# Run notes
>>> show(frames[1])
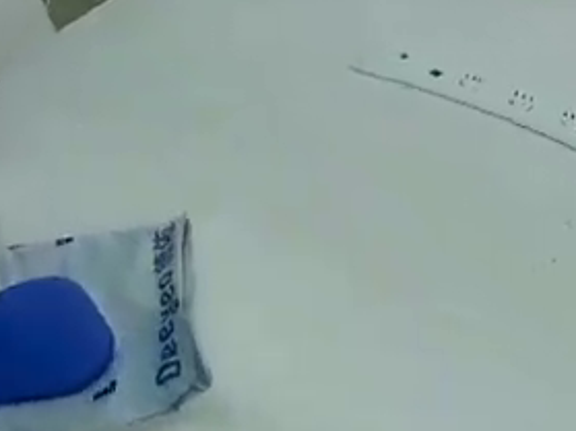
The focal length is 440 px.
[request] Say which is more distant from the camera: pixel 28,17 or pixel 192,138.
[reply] pixel 28,17
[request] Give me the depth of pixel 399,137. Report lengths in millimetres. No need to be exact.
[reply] approx. 273 millimetres
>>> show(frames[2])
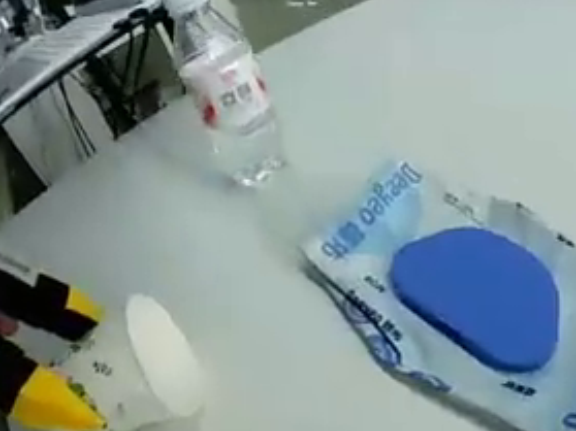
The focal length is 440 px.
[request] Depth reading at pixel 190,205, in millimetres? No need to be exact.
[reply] approx. 382 millimetres
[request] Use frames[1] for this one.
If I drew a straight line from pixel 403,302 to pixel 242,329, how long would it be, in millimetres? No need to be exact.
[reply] approx. 77 millimetres
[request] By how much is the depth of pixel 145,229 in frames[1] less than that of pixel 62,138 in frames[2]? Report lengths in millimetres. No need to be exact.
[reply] 1473 millimetres
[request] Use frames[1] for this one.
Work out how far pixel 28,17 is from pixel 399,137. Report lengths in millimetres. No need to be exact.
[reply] approx. 1974 millimetres
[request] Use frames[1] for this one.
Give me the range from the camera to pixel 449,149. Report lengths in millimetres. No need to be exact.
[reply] approx. 262 millimetres
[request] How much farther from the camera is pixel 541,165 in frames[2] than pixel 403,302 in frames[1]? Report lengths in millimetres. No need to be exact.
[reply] 100 millimetres
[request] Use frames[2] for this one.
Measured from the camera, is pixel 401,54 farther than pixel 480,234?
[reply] yep
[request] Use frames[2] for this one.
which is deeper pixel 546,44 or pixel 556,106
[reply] pixel 546,44
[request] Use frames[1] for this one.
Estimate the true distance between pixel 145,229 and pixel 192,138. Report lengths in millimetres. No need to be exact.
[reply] approx. 93 millimetres
